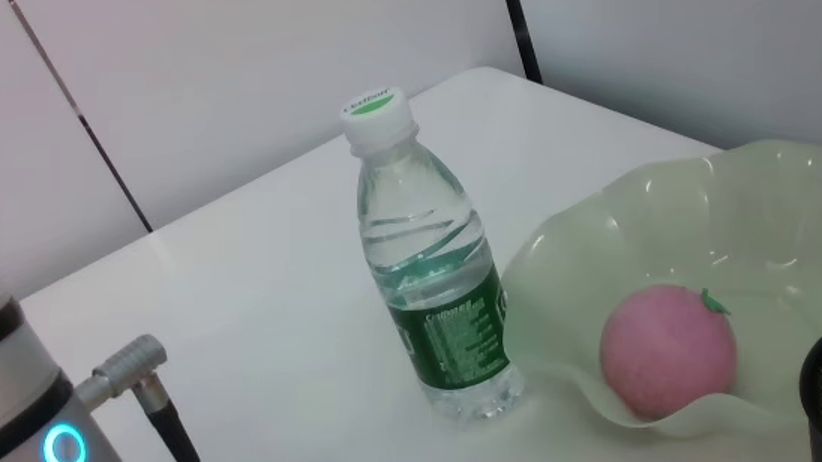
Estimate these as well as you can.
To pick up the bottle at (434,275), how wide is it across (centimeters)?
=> 5.8
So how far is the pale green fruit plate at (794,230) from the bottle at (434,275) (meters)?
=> 0.205
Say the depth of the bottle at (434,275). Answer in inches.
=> 17.0
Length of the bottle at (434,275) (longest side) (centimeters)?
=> 17.9
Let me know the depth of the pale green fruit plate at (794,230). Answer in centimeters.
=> 49.3
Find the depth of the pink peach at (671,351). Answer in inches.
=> 16.0
